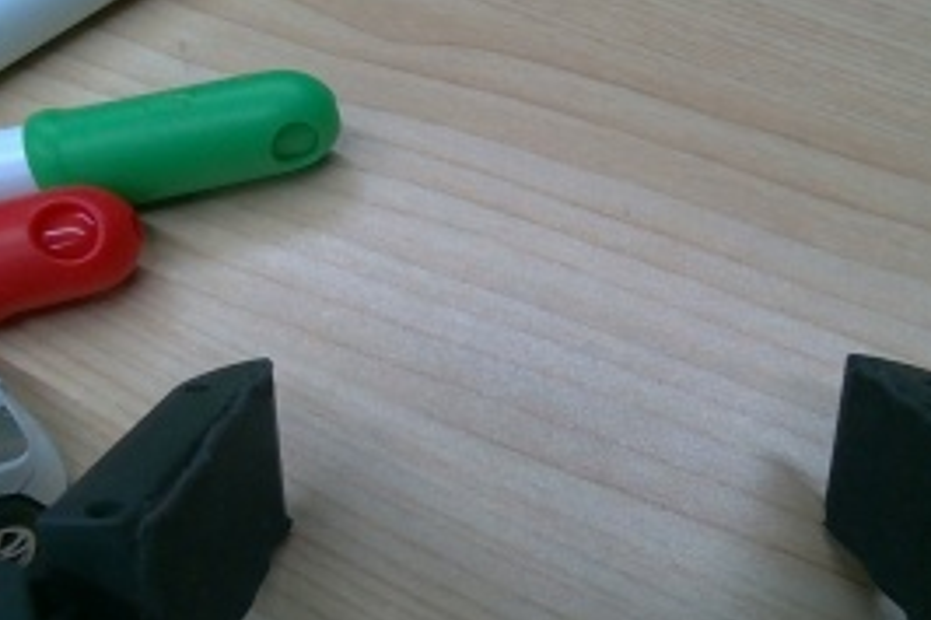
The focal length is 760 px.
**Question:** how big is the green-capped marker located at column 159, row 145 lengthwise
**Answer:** 4.8 cm.

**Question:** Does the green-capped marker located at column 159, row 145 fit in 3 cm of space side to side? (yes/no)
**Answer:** Yes.

